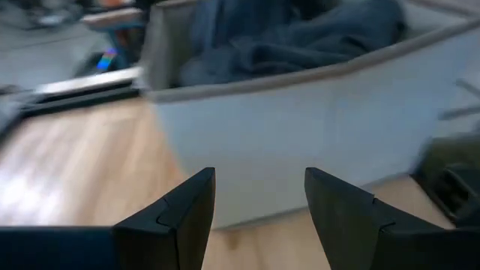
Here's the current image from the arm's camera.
For a straight-on approach to the dark garment at column 340, row 44, shift the end effector 9 centimetres right and 6 centimetres up.
In this image, the depth of the dark garment at column 340, row 44 is roughly 25 centimetres.
